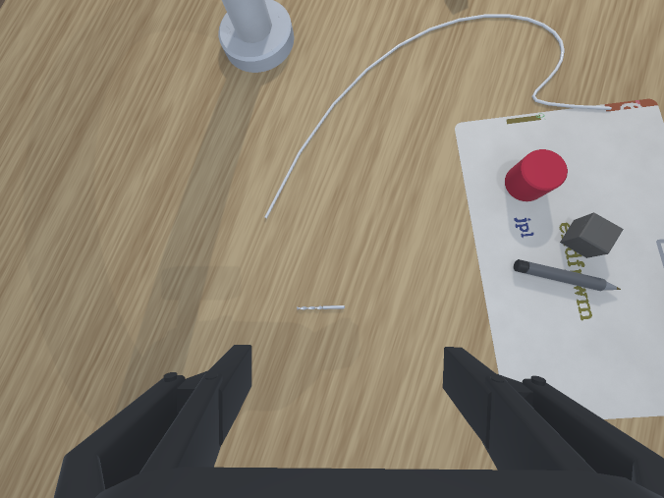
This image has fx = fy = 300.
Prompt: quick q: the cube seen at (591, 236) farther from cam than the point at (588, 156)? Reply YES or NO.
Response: NO

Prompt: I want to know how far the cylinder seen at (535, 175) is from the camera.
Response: 28.2 centimetres

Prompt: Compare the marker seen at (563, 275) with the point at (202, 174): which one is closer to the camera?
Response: the marker seen at (563, 275)

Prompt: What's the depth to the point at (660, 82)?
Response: 32.5 centimetres

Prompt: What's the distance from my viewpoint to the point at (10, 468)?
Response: 30.6 centimetres

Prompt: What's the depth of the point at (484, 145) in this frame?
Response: 32.8 centimetres

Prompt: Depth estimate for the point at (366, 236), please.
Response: 32.0 centimetres

